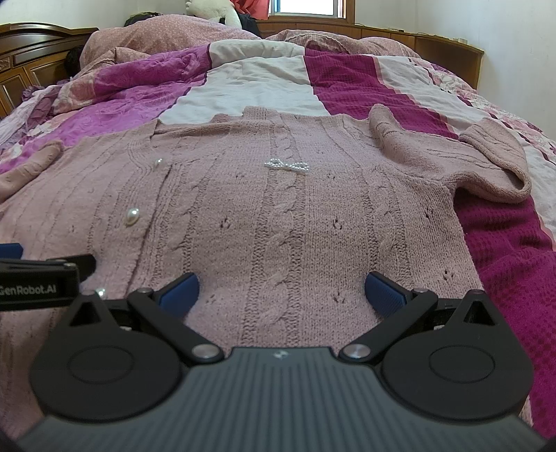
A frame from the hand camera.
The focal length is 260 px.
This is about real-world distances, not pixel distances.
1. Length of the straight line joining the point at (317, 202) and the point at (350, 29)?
2.466 meters.
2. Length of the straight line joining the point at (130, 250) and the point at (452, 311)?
0.174 meters.
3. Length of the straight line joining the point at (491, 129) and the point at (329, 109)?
0.261 meters.
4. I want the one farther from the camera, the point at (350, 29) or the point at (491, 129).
The point at (350, 29).
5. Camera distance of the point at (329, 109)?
0.363 meters.
